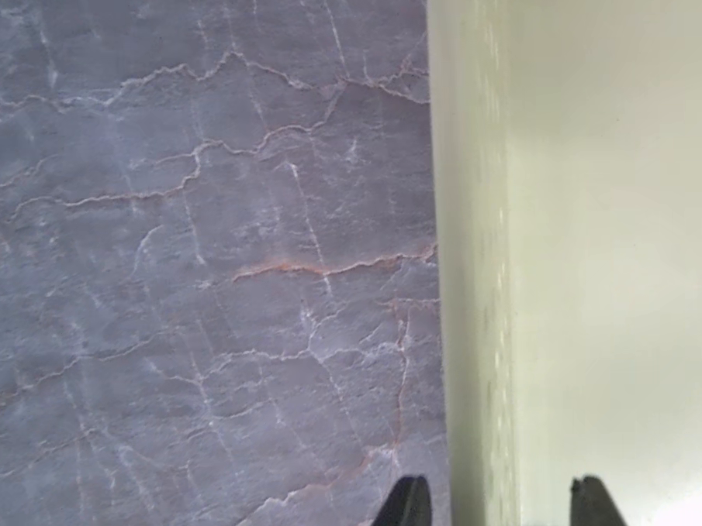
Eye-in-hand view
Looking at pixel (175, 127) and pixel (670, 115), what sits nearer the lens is pixel (670, 115).
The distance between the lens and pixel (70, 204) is twenty-one centimetres.
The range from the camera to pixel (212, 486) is twenty-one centimetres.
